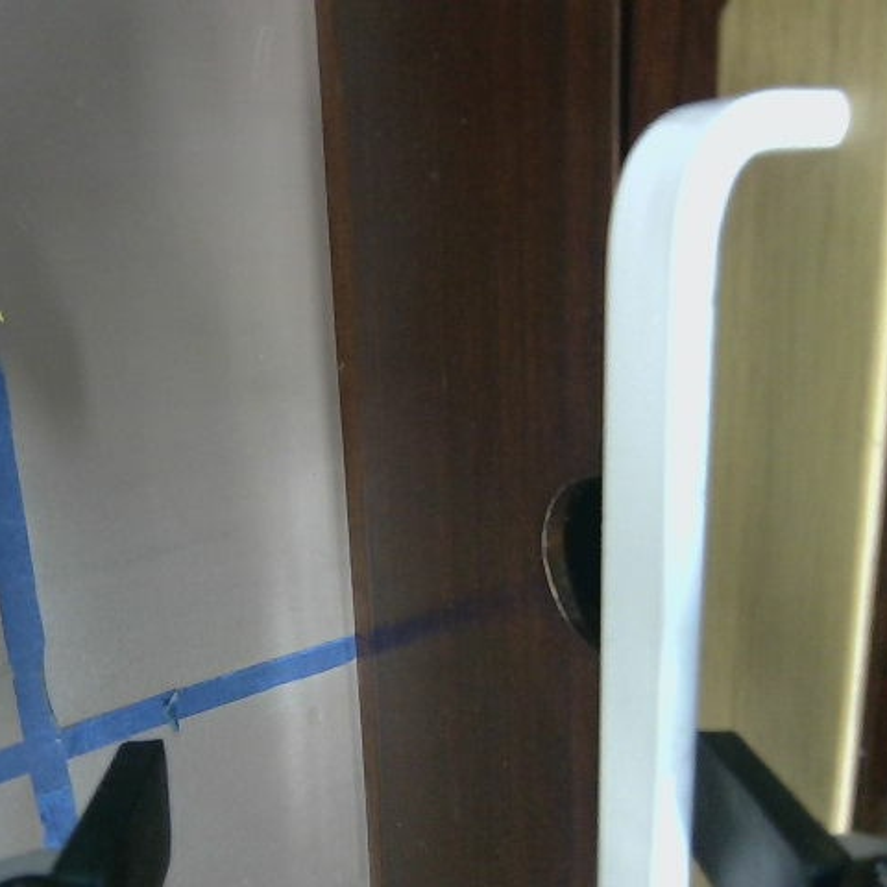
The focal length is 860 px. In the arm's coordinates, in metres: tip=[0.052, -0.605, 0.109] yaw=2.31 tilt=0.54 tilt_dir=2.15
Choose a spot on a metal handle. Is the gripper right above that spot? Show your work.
Metal handle: pixel (668, 499)
Spot straight below the gripper: (206, 578)
Gap right in the picture ≈ 0.010 m
Gap up in the picture ≈ 0.057 m
Picture right, in the arm's axes = (cos(yaw), sin(yaw)) = (cos(2.31), sin(2.31)) = (-0.674, 0.739)
Picture up, in the arm's axes = (-sin(yaw), cos(yaw)) = (-0.739, -0.674)
Move = gap right * picture right + gap up * picture up = 0.010 * (-0.674, 0.739) + 0.057 * (-0.739, -0.674) = (-0.049, -0.031) m
Target = tip + move = (0.052, -0.605) + (-0.049, -0.031) = (0.003, -0.636) m
Distance to move = sqrt((-0.049)^2 + (-0.031)^2) = 0.058 m
Lined up (within 0.02 m)? 0.058 >= 0.02, so no
